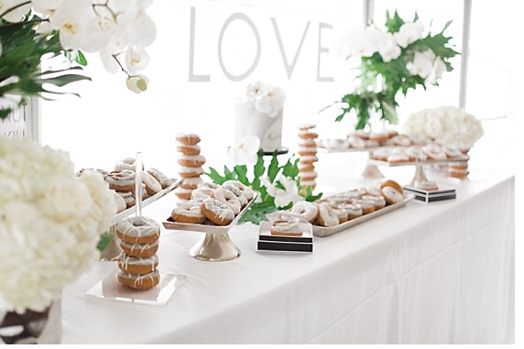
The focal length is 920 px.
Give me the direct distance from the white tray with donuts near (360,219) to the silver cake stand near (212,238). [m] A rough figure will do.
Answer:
0.5
